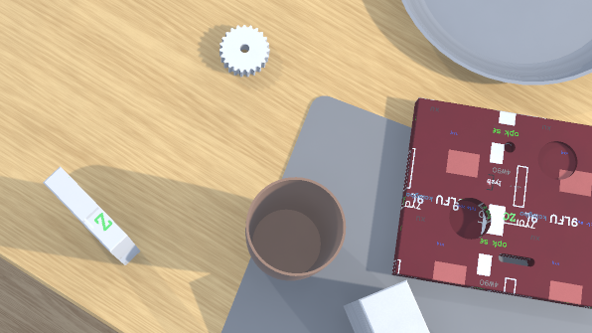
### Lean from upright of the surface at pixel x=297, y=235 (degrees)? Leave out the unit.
90

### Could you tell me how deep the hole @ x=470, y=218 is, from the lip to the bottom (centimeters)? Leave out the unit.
1

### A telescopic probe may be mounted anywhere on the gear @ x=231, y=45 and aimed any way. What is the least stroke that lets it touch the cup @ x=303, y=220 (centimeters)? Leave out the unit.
9

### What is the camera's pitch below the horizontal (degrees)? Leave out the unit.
76

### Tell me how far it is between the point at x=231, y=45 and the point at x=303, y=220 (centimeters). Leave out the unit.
12

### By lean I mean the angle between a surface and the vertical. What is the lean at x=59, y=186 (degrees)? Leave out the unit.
90

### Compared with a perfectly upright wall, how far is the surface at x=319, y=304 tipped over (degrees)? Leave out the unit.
90

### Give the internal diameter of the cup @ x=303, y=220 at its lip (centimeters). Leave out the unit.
5

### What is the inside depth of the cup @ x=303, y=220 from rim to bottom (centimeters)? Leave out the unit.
7

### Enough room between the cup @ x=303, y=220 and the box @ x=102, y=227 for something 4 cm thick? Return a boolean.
True

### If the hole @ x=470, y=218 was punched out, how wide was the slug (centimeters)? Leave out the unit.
3

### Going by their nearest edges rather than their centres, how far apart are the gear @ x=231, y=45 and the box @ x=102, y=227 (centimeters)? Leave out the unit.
12

